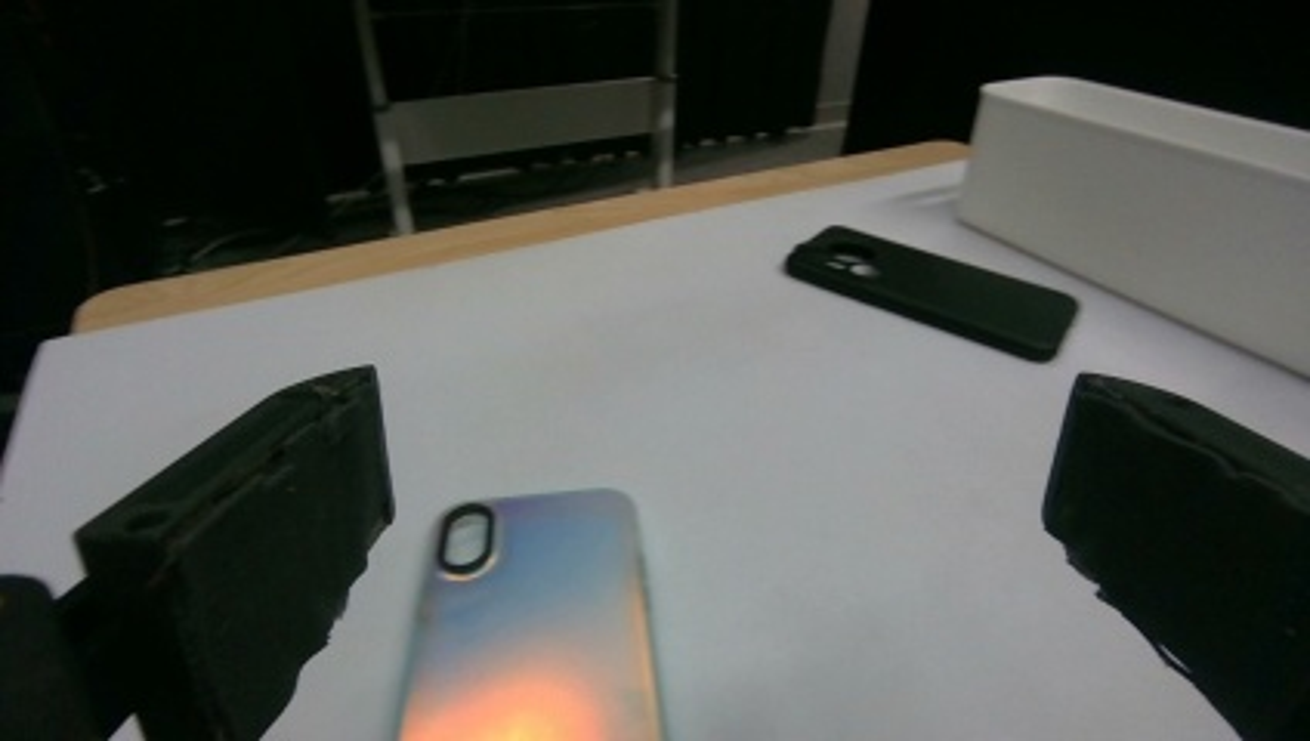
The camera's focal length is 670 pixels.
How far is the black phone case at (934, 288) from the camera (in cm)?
38.1
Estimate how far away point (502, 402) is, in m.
0.309
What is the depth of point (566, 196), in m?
2.087
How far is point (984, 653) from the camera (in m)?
0.214
